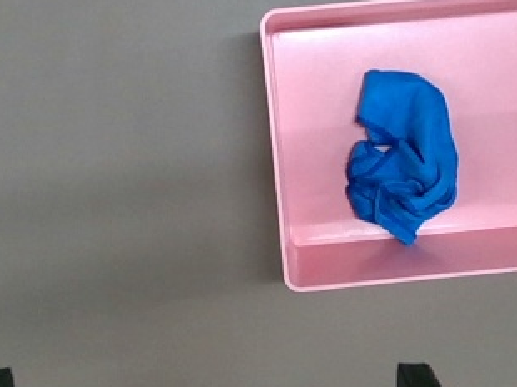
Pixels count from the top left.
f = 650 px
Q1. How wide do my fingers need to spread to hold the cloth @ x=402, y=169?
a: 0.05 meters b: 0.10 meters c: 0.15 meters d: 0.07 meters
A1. b

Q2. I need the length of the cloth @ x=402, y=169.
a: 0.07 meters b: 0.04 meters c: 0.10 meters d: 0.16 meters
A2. d

